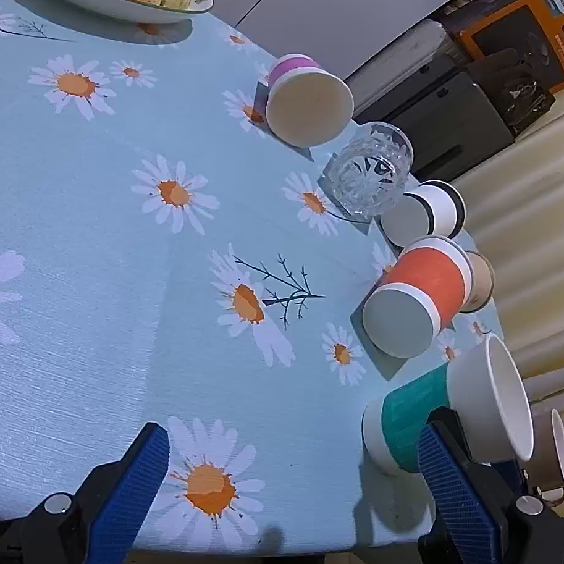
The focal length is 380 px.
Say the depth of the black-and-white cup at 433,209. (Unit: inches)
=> Approx. 13.8in.
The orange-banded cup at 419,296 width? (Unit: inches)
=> Approx. 2.3in.
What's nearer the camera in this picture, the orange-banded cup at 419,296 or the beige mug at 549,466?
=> The orange-banded cup.
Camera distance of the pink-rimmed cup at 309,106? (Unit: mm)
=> Approx. 283mm.
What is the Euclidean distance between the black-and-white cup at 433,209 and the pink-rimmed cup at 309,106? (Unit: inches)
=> Approx. 6.2in.
